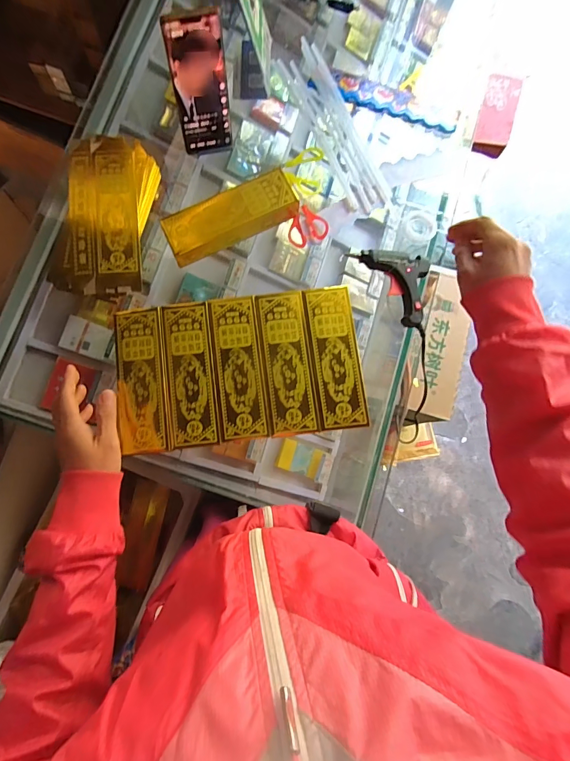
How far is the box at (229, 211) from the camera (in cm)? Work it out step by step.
Edge pixels: (169, 246), (295, 188)
True size parallel to the image plane ≈ 20.4 cm
Size in pixels = √((295 − 169)² + (246 − 188)²) = 139 px
Focal length ≈ 360 px
Distance = focal length × true size ÷ size in pixels = 360 × 20.4 ÷ 139 = 52.8 cm
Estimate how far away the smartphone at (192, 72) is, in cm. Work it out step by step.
Edge pixels: (189, 11), (207, 153)
True size parallel to the image plane ≈ 20.1 cm
Size in pixels = √((207 − 189)² + (153 − 11)²) = 143 px
Distance = focal length × true size ÷ size in pixels = 360 × 20.1 ÷ 143 = 50.6 cm
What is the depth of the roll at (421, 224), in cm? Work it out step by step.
Edge pixels: (401, 226), (437, 226)
True size parallel to the image plane ≈ 5.4 cm
Size in pixels = 437 − 401 = 36 px
Distance = focal length × true size ÷ size in pixels = 360 × 5.4 ÷ 36 = 54.0 cm
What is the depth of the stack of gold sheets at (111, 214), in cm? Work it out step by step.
Edge pixels: (121, 136), (93, 294)
True size parallel to the image plane ≈ 24.0 cm
Size in pixels = √((121 − 93)² + (294 − 136)²) = 160 px
Distance = focal length × true size ÷ size in pixels = 360 × 24.0 ÷ 160 = 54.0 cm
